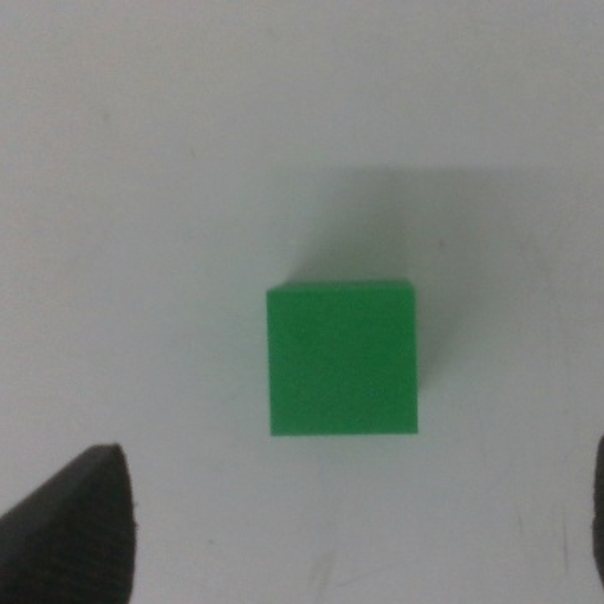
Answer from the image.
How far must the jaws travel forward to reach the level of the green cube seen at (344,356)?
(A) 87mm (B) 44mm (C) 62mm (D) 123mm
D
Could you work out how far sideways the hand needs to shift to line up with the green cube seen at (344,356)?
5mm left.
